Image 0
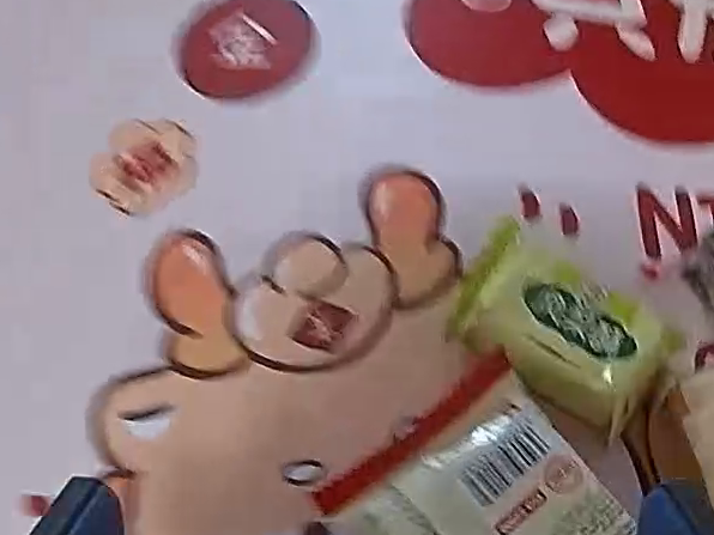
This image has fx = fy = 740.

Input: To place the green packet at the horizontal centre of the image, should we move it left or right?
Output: left
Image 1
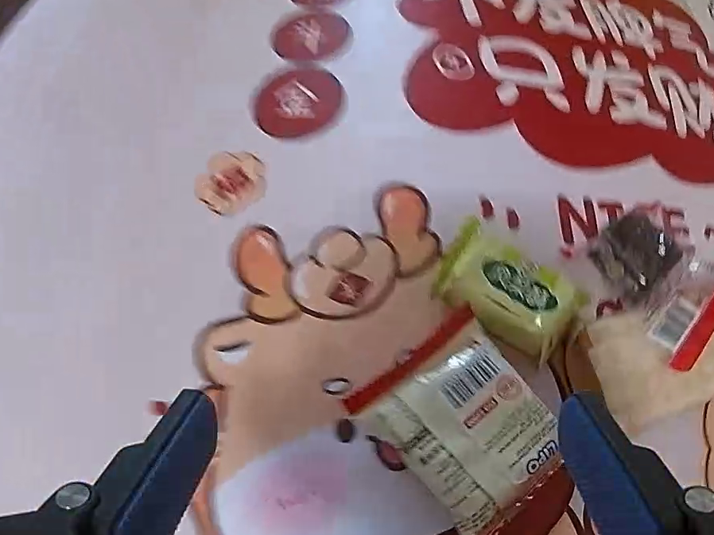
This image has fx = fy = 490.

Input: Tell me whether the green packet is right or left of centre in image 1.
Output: right
